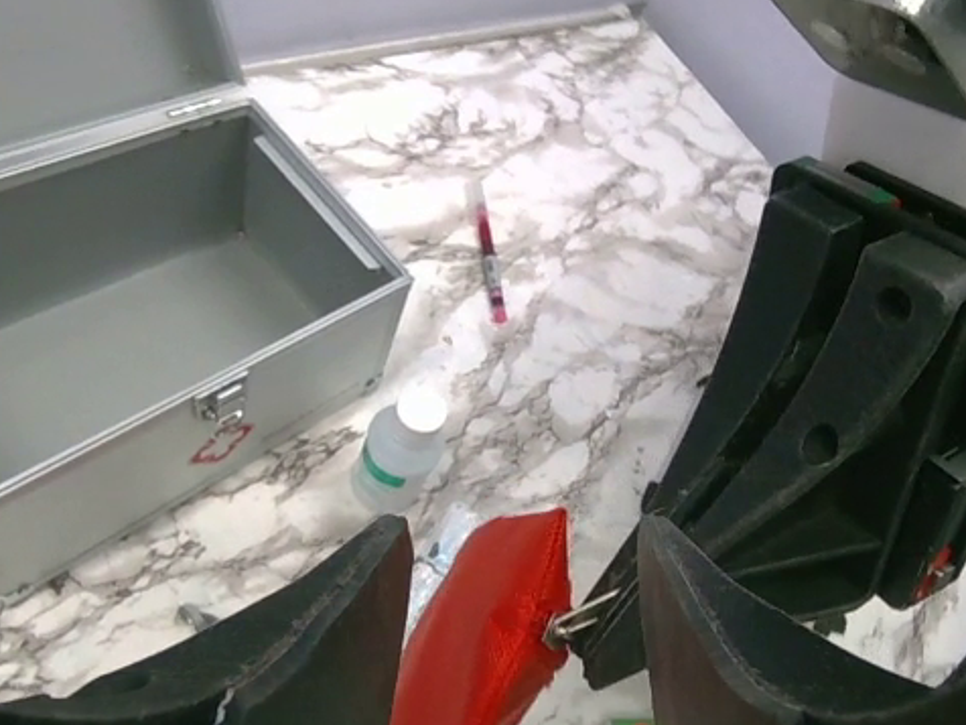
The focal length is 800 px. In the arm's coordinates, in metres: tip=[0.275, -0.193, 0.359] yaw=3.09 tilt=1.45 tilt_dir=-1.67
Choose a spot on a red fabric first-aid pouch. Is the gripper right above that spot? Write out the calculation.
Red fabric first-aid pouch: pixel (479, 661)
Spot straight below the gripper: (449, 632)
Error right in the image ≈ 0.006 m
Error up in the image ≈ -0.010 m
Image right, in the arm's axes = (cos(yaw), sin(yaw)) = (cos(3.09), sin(3.09)) = (-0.999, 0.052)
Image up, in the arm's axes = (-sin(yaw), cos(yaw)) = (-0.052, -0.999)
Move = error right × image right + error up × image up = 0.006 × (-0.999, 0.052) + (-0.010) × (-0.052, -0.999) = (-0.005, 0.010) m
Goal = tip + move = (0.275, -0.193) + (-0.005, 0.010) = (0.270, -0.183) m
Distance to move = √((-0.005)² + 0.010²) = 0.011 m
Lined up (within 0.02 m)? 0.011 < 0.02, so yes
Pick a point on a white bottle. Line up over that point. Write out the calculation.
White bottle: pixel (402, 451)
Spot straight below the gripper: (449, 632)
Error right in the image ≈ 0.009 m (as if seen from straight overhead; perspective puts the point's pixel left of the landing spot)
Error up in the image ≈ 0.169 m
Image right, in the arm's axes = (cos(yaw), sin(yaw)) = (cos(3.09), sin(3.09)) = (-0.999, 0.052)
Image up, in the arm's axes = (-sin(yaw), cos(yaw)) = (-0.052, -0.999)
Move = error right × image right + error up × image up = 0.009 × (-0.999, 0.052) + 0.169 × (-0.052, -0.999) = (-0.018, -0.168) m
Goal = tip + move = (0.275, -0.193) + (-0.018, -0.168) = (0.257, -0.361) m
Distance to move = √((-0.018)² + (-0.168)²) = 0.169 m
Already lined up (within 0.02 m)? 0.169 ≥ 0.02, so no
